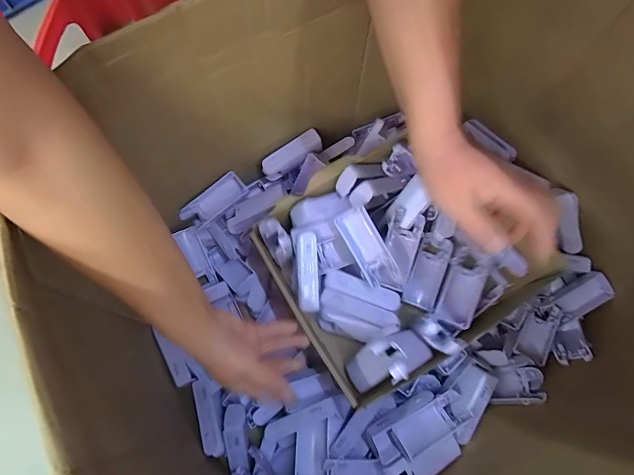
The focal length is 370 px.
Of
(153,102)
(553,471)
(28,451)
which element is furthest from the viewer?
(28,451)

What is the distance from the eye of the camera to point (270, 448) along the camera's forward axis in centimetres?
52.5

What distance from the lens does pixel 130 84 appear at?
37.7 centimetres

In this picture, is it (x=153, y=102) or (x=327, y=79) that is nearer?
(x=153, y=102)

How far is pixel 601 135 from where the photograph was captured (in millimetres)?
549

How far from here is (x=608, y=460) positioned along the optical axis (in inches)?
17.23

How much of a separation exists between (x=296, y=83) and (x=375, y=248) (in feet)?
0.843

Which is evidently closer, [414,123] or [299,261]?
[414,123]

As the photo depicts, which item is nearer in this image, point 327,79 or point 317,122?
point 327,79

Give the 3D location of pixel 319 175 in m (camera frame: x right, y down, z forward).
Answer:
(0.004, -0.088, 0.522)

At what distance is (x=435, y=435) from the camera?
492 millimetres

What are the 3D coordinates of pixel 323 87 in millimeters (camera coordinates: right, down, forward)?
(9, -219, 535)

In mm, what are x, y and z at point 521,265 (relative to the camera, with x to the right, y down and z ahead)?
(290, 40, 525)

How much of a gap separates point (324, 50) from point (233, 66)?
0.396ft

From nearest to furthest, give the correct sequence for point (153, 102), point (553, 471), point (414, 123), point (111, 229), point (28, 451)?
point (111, 229) < point (414, 123) < point (153, 102) < point (553, 471) < point (28, 451)

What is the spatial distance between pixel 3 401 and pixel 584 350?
2.961ft

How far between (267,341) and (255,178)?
0.979 feet

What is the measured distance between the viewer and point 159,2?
1.598ft

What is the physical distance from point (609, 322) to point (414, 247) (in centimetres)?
33.9

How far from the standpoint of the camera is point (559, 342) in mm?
574

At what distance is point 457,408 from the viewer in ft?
1.709

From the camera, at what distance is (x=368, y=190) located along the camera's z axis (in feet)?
1.651

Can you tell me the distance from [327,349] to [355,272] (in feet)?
0.392
